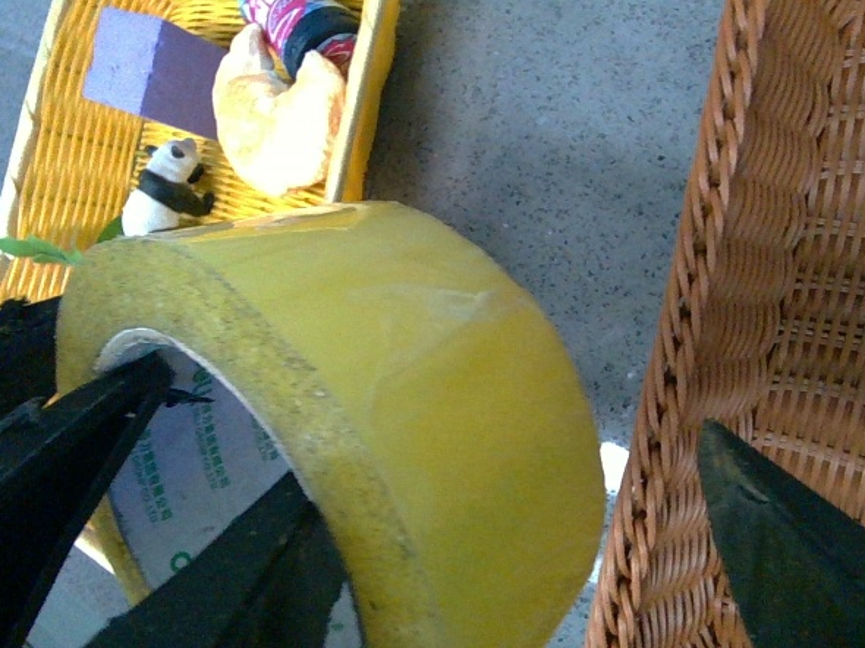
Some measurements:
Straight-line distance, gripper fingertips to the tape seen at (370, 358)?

About 3.4 cm from the tape seen at (370, 358).

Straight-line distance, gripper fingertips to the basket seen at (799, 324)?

About 17.4 cm from the basket seen at (799, 324).

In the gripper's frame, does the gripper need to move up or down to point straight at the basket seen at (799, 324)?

Shift down.

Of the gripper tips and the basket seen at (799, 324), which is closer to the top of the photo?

The basket seen at (799, 324) is closer to the top edge than the gripper tips.

